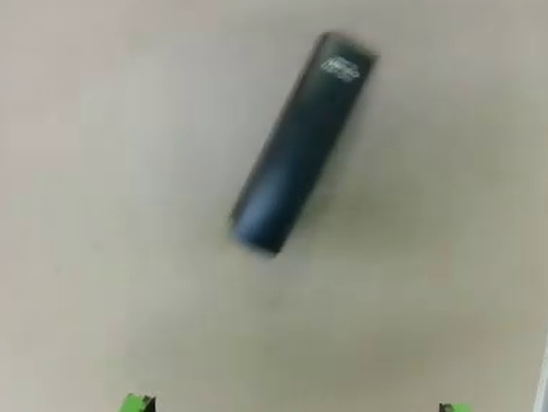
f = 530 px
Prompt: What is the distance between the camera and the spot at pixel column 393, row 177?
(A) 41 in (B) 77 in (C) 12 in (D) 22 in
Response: C

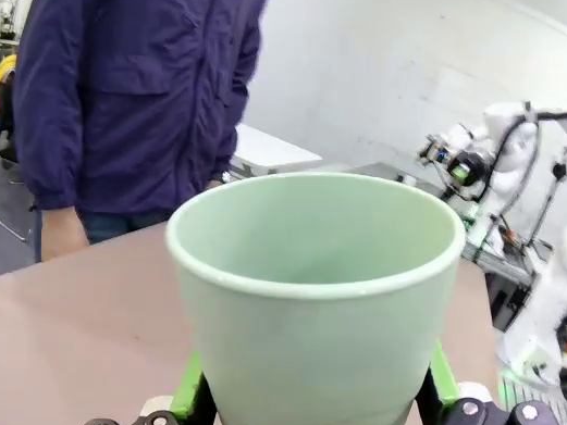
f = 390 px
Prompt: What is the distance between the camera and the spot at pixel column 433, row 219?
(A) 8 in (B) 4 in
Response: B

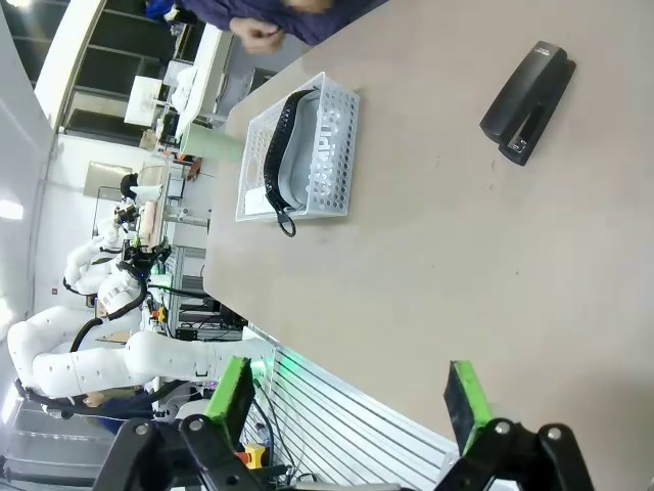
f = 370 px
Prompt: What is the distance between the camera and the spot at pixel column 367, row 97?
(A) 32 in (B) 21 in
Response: B

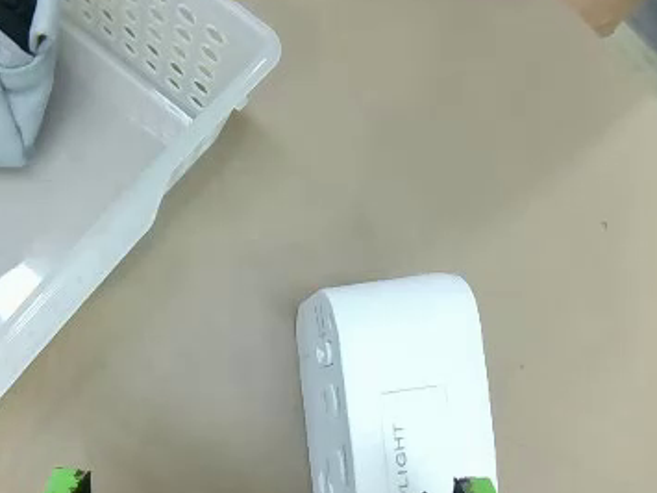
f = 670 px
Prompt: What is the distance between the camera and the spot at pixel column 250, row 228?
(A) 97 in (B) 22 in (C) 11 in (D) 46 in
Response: C

